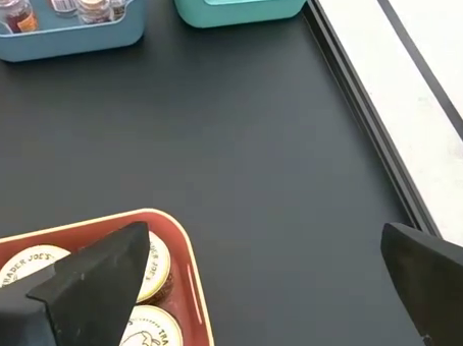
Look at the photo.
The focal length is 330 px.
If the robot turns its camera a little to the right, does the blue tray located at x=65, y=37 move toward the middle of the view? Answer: no
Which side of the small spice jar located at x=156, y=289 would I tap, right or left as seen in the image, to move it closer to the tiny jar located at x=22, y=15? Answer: right
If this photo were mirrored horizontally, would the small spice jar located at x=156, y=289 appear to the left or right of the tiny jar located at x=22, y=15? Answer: left
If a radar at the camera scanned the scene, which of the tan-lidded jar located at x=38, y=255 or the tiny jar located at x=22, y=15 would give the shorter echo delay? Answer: the tan-lidded jar
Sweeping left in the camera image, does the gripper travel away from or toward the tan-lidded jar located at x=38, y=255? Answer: toward
